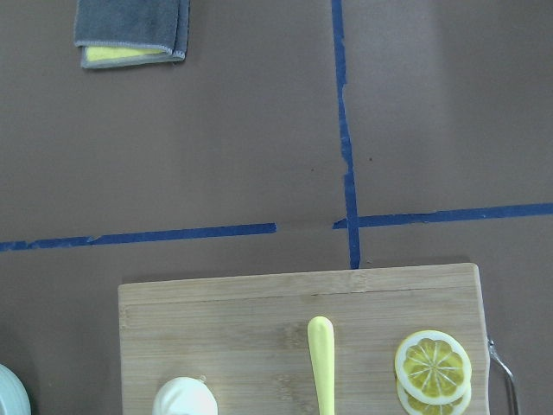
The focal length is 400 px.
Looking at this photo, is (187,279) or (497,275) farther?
(187,279)

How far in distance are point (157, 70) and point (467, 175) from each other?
32.2 centimetres

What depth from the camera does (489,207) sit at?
0.35 m

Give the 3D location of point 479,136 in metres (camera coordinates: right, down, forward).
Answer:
(0.180, -0.063, 0.357)

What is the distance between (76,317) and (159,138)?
0.21 meters

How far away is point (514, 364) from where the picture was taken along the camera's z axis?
0.34 m

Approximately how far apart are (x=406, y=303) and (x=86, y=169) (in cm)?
34.8

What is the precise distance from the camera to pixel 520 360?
0.34m

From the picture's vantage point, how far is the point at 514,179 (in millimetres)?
349

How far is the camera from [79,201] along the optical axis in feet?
1.40

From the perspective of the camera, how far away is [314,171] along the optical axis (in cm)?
38.1

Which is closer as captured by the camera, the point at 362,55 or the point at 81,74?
the point at 362,55

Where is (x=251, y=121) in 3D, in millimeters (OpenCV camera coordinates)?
(-26, -84, 396)

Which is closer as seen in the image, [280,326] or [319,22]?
[280,326]

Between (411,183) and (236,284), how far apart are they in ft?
0.61

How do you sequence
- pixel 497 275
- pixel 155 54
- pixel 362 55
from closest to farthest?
pixel 497 275
pixel 362 55
pixel 155 54

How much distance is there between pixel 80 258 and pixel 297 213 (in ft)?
0.77

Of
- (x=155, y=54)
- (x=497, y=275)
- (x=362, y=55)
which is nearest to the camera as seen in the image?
(x=497, y=275)

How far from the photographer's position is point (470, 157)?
0.36 m

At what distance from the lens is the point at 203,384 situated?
36.3cm

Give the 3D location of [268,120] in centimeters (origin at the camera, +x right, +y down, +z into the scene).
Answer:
(-0.9, -8.4, 39.3)

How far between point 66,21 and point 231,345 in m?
0.39

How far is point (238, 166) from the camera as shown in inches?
15.57
